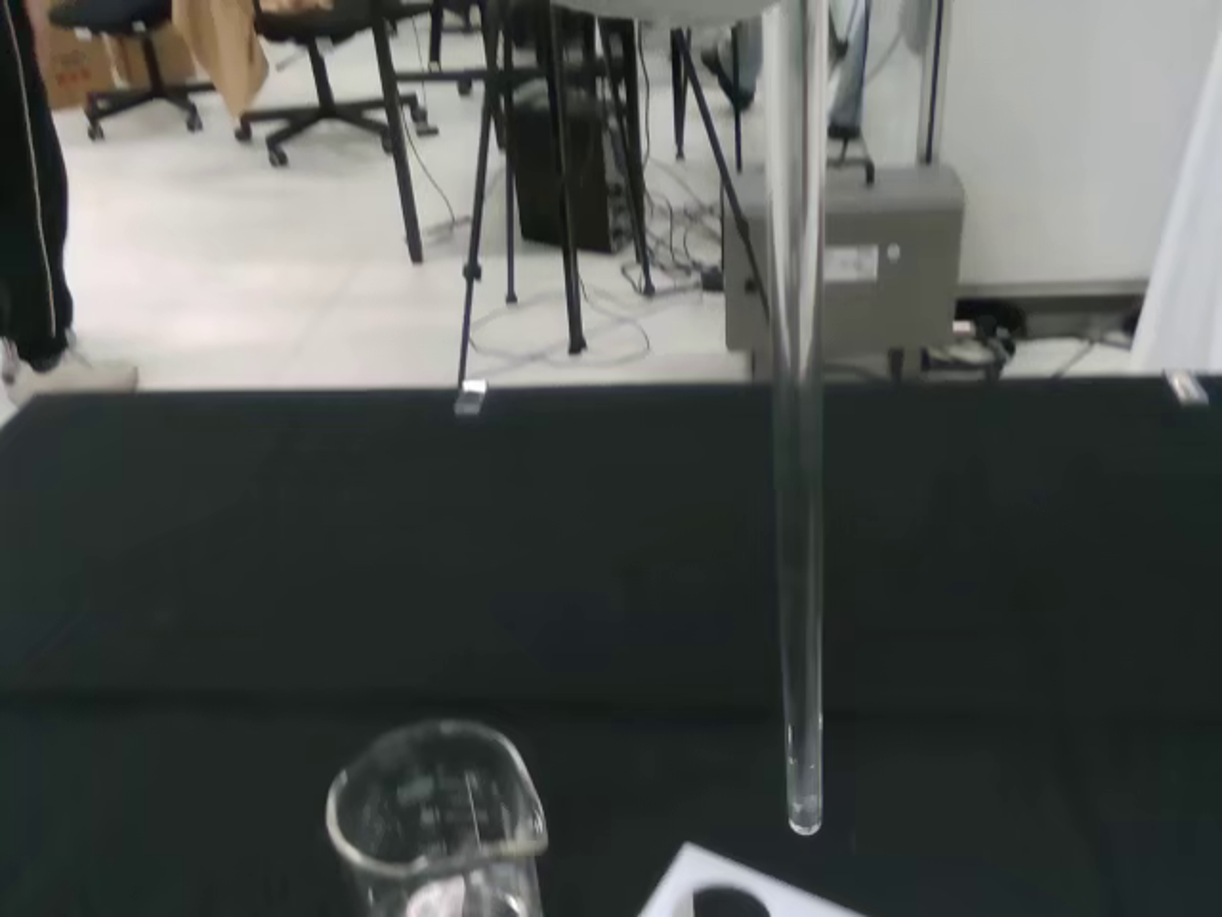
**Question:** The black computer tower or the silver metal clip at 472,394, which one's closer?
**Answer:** the silver metal clip

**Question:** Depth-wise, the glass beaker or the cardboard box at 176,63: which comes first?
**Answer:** the glass beaker

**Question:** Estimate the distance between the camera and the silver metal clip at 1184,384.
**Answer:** ~81.5 cm

